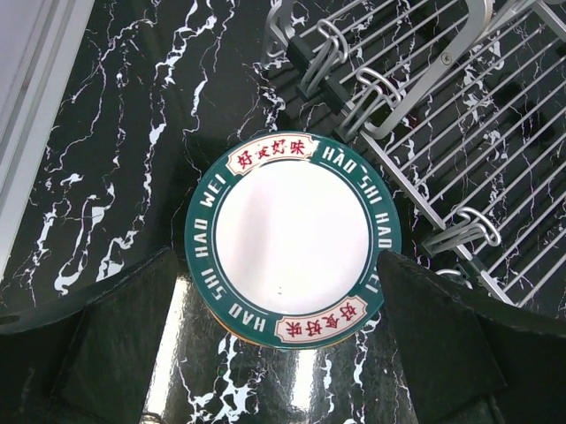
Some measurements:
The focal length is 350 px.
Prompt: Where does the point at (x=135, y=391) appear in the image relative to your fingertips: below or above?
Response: In the image, the point at (x=135, y=391) is below the fingertips.

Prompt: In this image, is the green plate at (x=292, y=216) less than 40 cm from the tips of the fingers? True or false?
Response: true

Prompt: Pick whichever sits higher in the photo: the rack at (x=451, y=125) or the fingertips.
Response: The rack at (x=451, y=125) is higher in the photo.

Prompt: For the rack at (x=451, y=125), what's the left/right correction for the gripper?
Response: 21.4 cm to the right, roughly.

